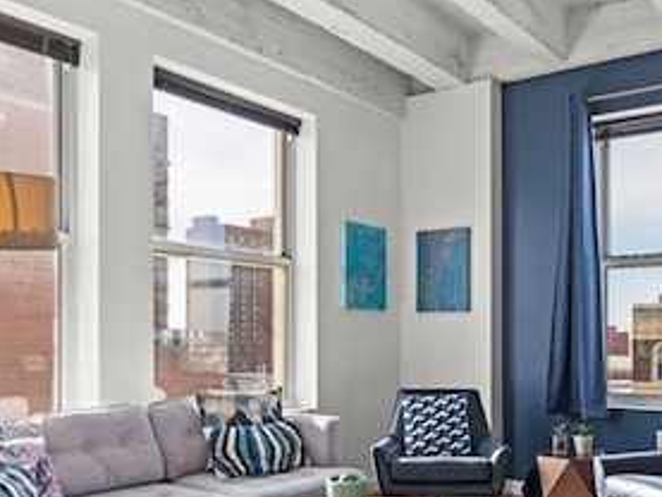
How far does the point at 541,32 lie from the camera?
4478mm

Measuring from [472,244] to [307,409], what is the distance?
1.56 meters

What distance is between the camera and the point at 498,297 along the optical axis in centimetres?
498

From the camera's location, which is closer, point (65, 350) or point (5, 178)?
point (5, 178)

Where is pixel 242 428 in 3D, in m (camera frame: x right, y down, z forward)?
(-0.42, 0.89, 3.71)

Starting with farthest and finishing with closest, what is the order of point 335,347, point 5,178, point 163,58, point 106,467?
point 335,347 > point 163,58 > point 106,467 > point 5,178

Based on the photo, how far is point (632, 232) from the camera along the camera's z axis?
15.1 feet

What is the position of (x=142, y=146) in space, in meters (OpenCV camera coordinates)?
(-0.91, -0.49, 4.06)

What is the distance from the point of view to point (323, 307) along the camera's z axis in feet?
16.1

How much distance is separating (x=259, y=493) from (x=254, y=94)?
238cm

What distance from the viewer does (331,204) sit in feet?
16.5

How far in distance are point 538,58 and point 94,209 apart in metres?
2.80

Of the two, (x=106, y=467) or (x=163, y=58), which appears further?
(x=163, y=58)

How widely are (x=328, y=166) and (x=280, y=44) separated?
2.68 feet

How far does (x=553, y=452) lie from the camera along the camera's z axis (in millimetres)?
4354

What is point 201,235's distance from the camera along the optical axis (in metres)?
4.47

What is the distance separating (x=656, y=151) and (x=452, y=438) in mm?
2192

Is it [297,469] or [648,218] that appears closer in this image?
[297,469]

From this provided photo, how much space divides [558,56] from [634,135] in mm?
690

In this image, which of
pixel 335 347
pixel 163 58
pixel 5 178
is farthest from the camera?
pixel 335 347

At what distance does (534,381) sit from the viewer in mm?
4842

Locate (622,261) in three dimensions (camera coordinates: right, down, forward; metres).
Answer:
(1.87, 0.08, 4.61)

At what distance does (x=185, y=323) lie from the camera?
4.29 m
